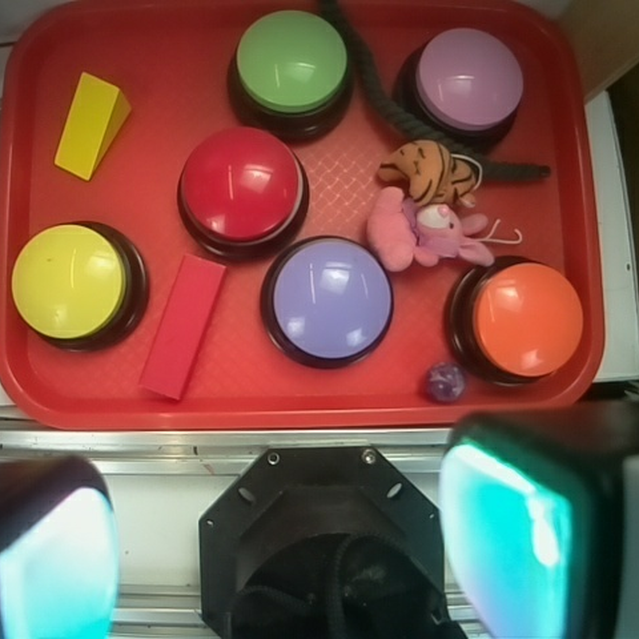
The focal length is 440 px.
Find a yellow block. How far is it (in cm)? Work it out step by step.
Pixel: (93, 127)
Edge pixels: (68, 172), (109, 84)
Span in pixels = √((109 − 68)² + (172 − 84)²) = 97 px
Physical span ≈ 6.5 cm
Distance = focal length × physical span / span in pixels = 440 × 6.5 / 97 = 29.5 cm
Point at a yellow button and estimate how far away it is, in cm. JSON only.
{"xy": [72, 282], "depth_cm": 26.5}
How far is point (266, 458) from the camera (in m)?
0.270
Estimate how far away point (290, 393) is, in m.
0.294
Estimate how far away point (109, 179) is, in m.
0.299
